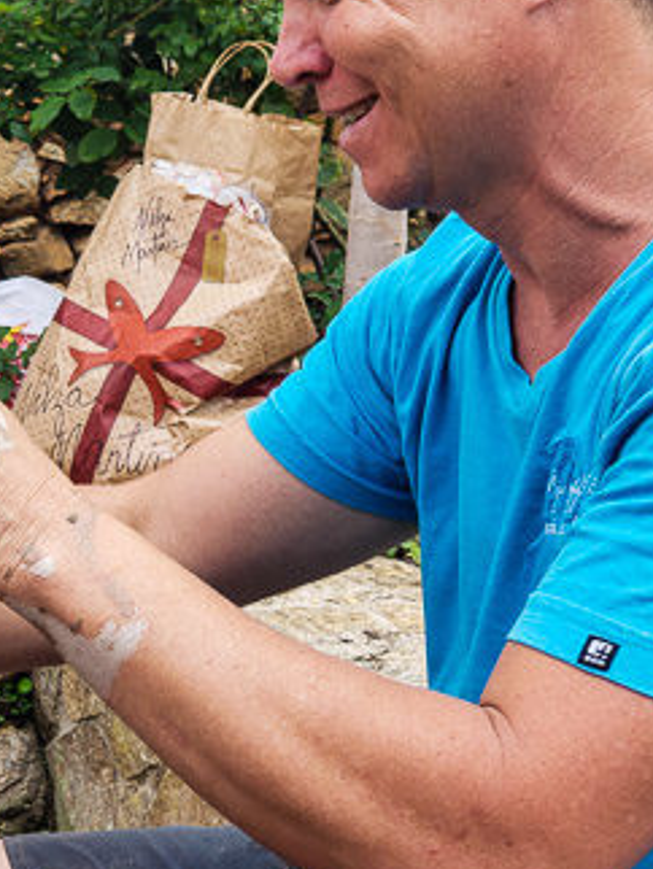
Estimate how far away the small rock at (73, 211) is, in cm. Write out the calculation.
Edges: (47, 211), (103, 211)
Real size ~ 15.4 cm
Apparent size = 103 - 47 = 56 px
Focal length ~ 1700 px
Distance from the camera = focal length * real size / apparent size = 1700 * 15.4 / 56 = 467.5 cm
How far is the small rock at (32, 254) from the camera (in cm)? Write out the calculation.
Edges: (0, 259), (75, 259)
Real size ~ 20.9 cm
Apparent size = 75 - 0 = 75 px
Distance from the camera = focal length * real size / apparent size = 1700 * 20.9 / 75 = 473.7 cm
